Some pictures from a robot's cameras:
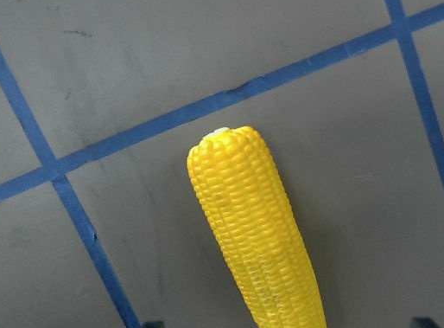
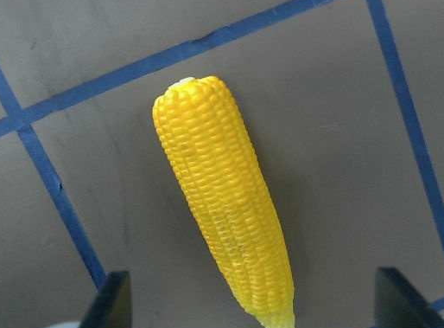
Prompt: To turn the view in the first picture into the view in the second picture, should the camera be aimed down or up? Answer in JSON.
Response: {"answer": "down"}

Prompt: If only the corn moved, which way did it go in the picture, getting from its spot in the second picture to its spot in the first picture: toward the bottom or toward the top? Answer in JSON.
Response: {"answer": "toward the bottom"}

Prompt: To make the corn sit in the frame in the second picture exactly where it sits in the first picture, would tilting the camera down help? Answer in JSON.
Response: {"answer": "no"}

